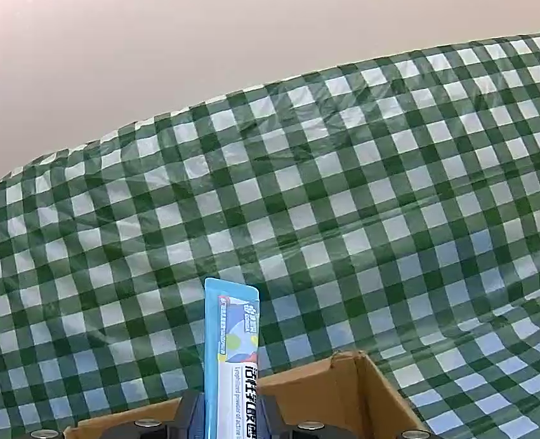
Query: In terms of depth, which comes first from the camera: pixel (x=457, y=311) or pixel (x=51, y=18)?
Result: Pixel (x=457, y=311).
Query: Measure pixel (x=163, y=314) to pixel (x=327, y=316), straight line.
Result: 22.9 centimetres.
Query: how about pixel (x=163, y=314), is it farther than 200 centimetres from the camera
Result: No.
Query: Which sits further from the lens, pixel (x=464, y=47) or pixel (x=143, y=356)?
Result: Pixel (x=464, y=47).
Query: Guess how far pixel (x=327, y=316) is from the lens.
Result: 64.5 centimetres.
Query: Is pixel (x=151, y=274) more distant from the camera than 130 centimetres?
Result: No.
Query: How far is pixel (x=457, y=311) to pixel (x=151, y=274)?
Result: 44.3 centimetres.
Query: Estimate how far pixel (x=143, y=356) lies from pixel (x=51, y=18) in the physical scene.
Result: 67.9 centimetres.
